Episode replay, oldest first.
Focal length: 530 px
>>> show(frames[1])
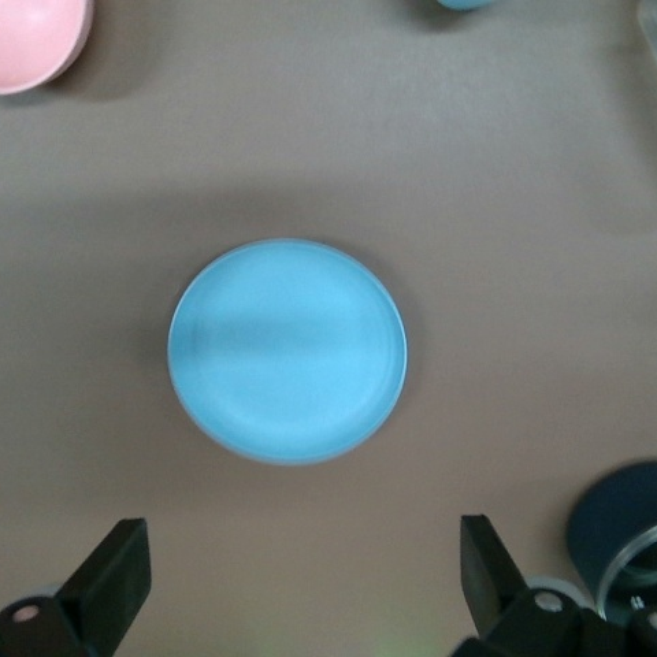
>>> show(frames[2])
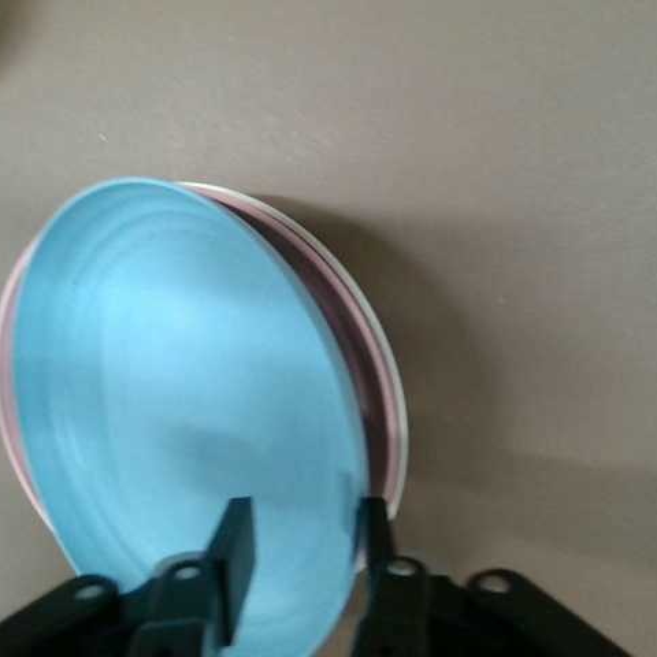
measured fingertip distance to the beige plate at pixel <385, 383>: 2.1 inches
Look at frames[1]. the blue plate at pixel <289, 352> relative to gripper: 1.2 inches left / 0.2 inches up / 11.9 inches forward
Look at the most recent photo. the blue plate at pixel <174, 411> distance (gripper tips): 3.4 inches
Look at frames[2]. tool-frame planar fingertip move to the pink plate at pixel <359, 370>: 0.7 inches right / 1.7 inches up
